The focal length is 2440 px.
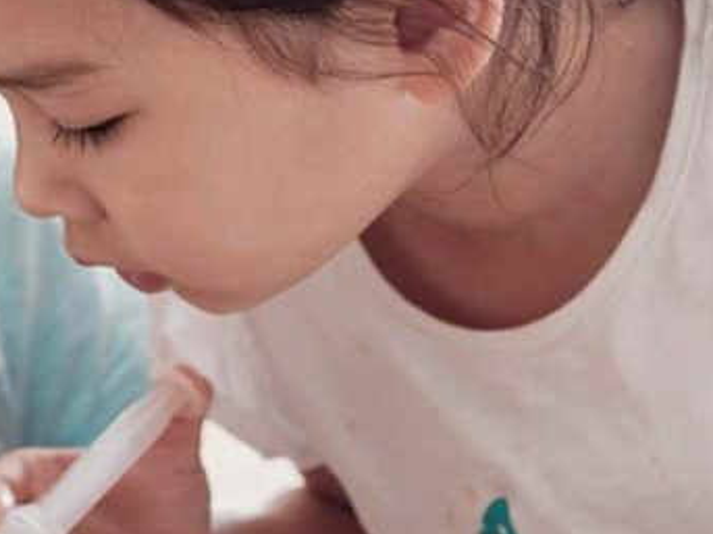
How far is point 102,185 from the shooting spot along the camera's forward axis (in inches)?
29.7

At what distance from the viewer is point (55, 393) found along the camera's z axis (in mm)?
1033

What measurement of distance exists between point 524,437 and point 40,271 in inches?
9.4

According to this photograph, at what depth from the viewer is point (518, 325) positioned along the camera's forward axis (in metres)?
0.91

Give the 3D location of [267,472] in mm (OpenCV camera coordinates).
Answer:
(-89, 205, 2423)

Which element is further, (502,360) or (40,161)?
(502,360)

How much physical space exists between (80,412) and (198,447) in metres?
0.10

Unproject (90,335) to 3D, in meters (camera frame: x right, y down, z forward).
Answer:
(-0.11, 0.03, 1.03)

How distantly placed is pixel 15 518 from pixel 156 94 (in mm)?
167

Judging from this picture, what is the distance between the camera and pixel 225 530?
102cm

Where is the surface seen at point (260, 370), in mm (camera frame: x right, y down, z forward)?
(-39, 43, 997)

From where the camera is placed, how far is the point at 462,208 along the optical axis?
90cm

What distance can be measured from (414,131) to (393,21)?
51mm

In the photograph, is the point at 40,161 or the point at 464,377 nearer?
the point at 40,161

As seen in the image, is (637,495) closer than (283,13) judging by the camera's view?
No

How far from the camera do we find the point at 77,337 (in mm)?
1032

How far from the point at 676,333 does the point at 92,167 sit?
231mm

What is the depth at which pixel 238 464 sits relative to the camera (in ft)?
8.03

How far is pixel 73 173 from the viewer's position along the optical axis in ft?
2.48

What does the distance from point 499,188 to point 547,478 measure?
0.37 ft

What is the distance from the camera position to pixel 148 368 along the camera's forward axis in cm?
103
